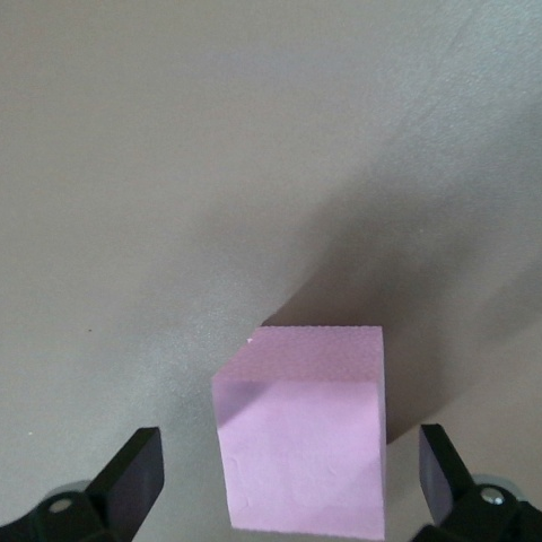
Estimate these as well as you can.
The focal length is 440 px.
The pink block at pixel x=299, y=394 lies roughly 2.3 centimeters from the fingertips.
